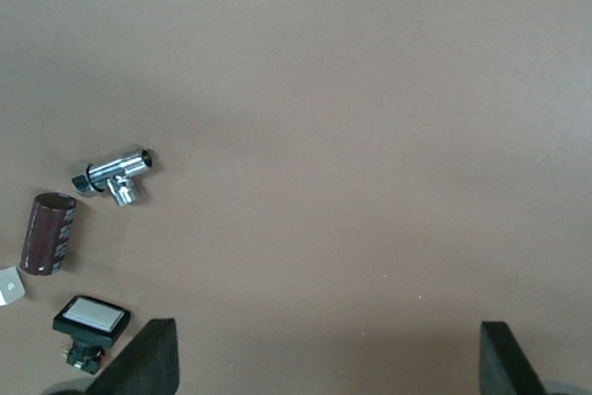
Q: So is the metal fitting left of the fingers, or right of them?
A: My answer: left.
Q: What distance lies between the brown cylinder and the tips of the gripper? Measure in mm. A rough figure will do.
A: It measures 326 mm.
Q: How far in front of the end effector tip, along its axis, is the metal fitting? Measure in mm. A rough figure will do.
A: The metal fitting: 233 mm.
